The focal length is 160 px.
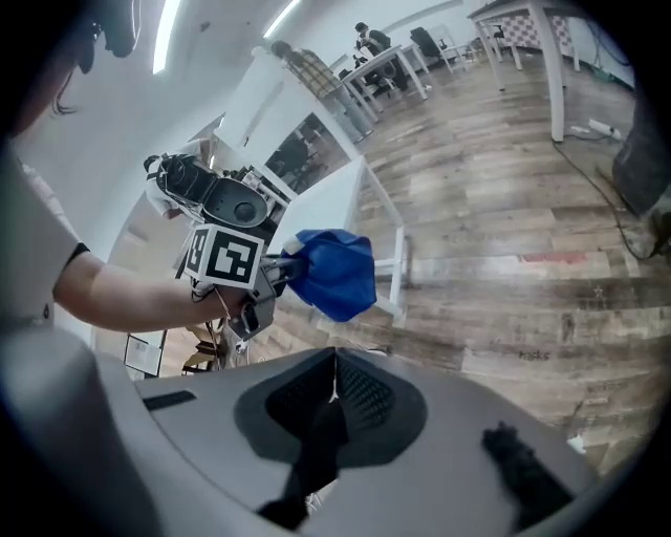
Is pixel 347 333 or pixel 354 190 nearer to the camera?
pixel 354 190

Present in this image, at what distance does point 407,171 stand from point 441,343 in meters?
1.007

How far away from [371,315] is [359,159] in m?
0.585

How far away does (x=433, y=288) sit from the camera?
538 mm

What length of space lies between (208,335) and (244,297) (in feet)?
8.386

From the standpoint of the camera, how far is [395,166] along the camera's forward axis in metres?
0.996

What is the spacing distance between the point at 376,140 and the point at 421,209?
1.315 meters

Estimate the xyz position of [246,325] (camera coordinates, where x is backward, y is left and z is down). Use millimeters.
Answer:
(-214, 140, 85)

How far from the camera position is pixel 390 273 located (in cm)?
69.3

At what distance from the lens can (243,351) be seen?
131.8 cm

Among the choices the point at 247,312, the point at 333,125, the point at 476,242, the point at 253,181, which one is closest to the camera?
the point at 247,312

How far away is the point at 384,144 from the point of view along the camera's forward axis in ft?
4.166

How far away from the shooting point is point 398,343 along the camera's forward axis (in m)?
0.538

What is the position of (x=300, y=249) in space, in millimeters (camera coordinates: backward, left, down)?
(-257, 64, -35)

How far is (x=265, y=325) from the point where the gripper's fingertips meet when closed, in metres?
0.168

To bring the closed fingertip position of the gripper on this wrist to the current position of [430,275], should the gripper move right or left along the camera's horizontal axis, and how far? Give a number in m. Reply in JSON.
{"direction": "right", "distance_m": 0.364}

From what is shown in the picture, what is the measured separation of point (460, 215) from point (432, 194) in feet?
0.697

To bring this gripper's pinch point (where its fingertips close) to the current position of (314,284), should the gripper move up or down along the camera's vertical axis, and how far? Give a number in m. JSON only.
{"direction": "up", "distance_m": 0.027}

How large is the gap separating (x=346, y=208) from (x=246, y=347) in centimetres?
158.8

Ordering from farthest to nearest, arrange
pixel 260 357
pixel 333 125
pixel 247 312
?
pixel 260 357, pixel 333 125, pixel 247 312

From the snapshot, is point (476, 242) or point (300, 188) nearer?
point (476, 242)

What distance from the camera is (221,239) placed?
0.150 meters

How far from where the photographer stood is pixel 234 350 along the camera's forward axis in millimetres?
1477

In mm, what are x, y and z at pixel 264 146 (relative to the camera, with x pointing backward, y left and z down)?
(-438, 258, -431)

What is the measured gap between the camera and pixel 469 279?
462mm

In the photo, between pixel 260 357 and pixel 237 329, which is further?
pixel 260 357

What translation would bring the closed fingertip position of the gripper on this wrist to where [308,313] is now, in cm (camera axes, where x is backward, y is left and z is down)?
(-83.4, 17.6, 21.0)
